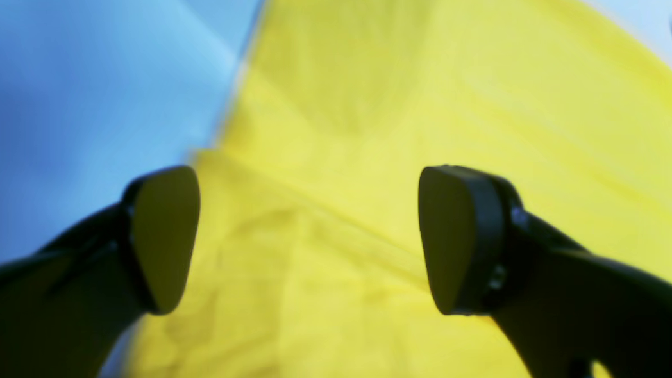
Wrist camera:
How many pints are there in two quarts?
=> Four pints
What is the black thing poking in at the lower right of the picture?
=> A gripper finger
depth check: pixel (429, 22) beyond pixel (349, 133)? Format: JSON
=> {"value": true}
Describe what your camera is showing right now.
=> A blurry close-up shows a bright yellow, fabric-like surface with a blue area at the left, and my dark gripper fingers reach in from the lower corners.
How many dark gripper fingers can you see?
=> I can see two dark gripper fingers.
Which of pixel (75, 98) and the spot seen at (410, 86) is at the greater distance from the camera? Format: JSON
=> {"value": "spot seen at (410, 86)"}
